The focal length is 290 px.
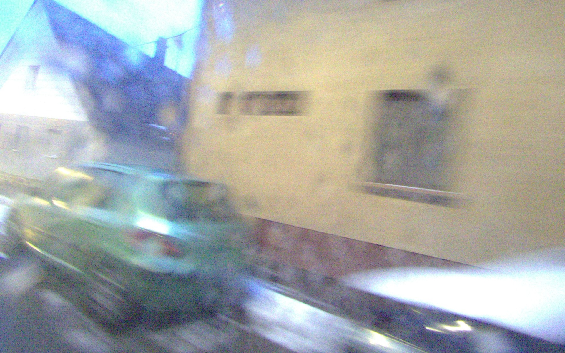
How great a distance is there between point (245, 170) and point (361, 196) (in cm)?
232

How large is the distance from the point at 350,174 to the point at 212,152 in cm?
301

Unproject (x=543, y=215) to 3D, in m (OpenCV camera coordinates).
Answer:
(3.24, 0.37, 3.64)

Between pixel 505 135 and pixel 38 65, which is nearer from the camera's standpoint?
pixel 505 135

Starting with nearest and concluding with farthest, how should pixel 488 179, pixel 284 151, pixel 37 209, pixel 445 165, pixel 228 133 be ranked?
pixel 37 209
pixel 488 179
pixel 445 165
pixel 284 151
pixel 228 133

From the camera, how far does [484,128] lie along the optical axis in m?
3.97

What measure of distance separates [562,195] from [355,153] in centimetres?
263

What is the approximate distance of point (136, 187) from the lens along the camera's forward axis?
2.92 m

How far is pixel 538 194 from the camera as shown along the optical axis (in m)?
3.69

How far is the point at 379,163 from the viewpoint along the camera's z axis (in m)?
4.76

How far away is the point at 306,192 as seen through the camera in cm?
517

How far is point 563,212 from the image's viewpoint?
3.55 meters

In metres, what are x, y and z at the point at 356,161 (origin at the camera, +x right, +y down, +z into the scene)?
(1.19, -0.37, 4.76)

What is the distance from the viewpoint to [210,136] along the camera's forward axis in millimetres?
6263

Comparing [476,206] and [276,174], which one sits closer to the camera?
[476,206]

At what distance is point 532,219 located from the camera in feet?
12.1

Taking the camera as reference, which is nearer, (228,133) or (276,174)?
(276,174)

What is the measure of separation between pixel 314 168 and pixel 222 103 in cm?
262

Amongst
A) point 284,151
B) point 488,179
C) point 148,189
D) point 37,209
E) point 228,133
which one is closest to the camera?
point 148,189

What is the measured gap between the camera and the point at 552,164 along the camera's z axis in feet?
11.9

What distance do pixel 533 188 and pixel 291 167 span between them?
347cm

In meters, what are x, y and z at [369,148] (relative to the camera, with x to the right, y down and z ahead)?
(1.38, -0.55, 4.69)

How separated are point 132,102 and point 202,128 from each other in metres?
7.75
